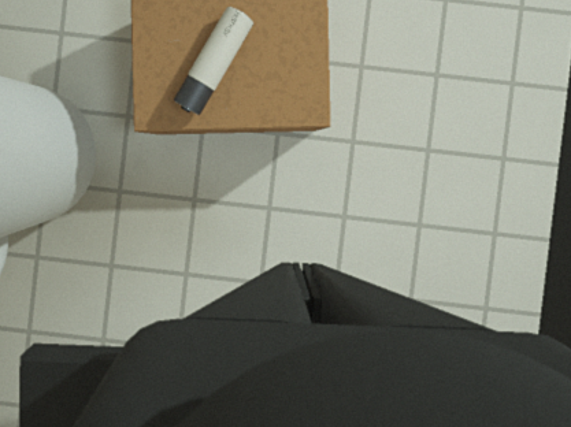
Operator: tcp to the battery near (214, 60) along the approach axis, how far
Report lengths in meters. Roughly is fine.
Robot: Around 0.05 meters
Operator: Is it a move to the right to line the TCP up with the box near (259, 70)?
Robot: No
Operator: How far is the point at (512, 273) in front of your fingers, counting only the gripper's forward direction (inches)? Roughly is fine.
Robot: Around 5 inches
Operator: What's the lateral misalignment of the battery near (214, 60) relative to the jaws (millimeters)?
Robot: 35 millimeters to the left
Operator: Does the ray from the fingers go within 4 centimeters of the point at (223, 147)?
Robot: No
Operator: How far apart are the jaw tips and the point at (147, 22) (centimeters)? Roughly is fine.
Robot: Around 14 centimeters
